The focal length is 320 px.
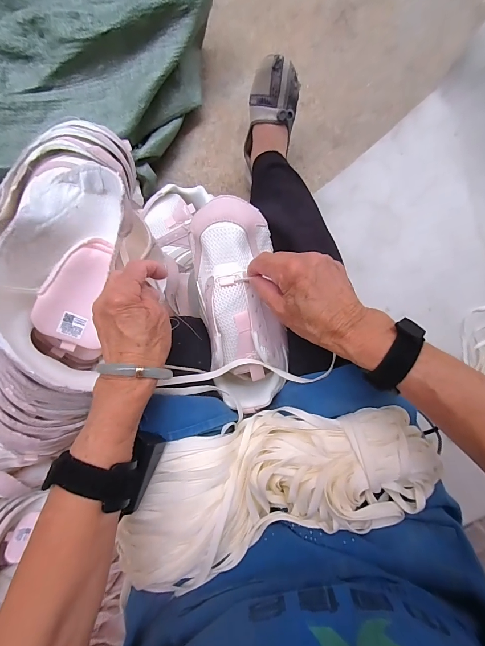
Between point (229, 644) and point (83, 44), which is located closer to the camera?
point (229, 644)

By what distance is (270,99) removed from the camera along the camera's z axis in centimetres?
53.2

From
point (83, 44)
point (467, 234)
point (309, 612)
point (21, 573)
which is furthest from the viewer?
point (467, 234)

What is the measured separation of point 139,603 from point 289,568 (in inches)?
6.26

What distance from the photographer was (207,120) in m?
0.691

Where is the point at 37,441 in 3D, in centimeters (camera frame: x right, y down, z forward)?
(-25.4, 14.7, 39.4)

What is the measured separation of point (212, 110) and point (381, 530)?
31.13 inches

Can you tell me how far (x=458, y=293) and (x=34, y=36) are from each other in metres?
0.936

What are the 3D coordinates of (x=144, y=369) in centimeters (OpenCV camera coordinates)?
(-8.3, 3.9, 26.8)

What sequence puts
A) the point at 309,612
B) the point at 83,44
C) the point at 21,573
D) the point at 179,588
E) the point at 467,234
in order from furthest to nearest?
the point at 467,234 > the point at 83,44 > the point at 179,588 > the point at 309,612 > the point at 21,573

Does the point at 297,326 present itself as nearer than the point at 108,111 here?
Yes

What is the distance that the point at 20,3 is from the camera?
0.550 m

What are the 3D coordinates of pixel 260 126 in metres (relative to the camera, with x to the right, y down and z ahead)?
(0.031, -0.346, 0.558)

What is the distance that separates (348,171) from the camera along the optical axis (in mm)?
676

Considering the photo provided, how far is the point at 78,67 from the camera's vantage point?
572mm

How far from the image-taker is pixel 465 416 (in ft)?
0.741

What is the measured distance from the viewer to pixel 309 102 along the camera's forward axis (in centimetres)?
68.4

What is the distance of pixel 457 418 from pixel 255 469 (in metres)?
0.187

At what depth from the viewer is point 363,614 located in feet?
0.774

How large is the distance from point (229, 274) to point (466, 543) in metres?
0.359

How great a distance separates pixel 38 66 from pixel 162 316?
1.972 ft

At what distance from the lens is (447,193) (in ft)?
2.178
